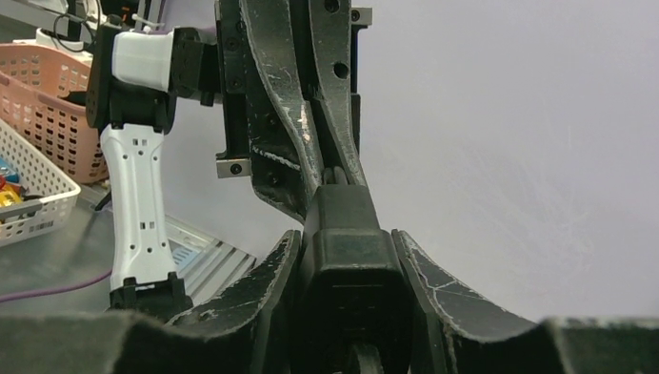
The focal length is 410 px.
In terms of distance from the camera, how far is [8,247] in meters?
0.640

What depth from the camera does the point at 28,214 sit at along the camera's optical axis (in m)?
0.636

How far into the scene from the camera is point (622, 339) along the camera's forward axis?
3.2 centimetres

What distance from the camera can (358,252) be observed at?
96mm

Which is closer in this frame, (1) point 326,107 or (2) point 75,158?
(1) point 326,107

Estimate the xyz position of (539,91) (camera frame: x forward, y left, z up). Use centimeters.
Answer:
(59.5, -31.4, 14.3)

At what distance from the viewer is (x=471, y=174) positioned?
26.19 inches

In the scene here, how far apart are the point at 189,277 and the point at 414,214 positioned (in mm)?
403

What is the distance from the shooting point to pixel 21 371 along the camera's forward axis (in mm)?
34

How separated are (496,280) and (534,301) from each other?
0.258 feet

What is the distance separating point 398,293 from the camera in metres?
0.087

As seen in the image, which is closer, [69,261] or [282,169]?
[282,169]

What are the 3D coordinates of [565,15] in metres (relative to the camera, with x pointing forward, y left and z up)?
(0.554, -0.330, 0.239)

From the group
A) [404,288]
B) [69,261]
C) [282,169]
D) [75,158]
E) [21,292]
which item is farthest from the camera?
[75,158]

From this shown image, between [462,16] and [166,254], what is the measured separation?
514 millimetres

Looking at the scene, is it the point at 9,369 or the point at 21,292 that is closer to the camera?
the point at 9,369

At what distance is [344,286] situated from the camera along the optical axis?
9.4cm

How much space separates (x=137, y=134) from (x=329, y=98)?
403 millimetres

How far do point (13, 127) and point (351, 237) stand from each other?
0.906 meters

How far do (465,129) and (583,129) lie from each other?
174 mm

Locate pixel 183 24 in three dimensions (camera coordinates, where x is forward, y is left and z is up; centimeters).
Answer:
(68.7, 23.6, 26.4)

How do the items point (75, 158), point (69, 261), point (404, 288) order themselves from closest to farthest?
point (404, 288) < point (69, 261) < point (75, 158)

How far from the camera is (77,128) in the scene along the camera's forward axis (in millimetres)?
751
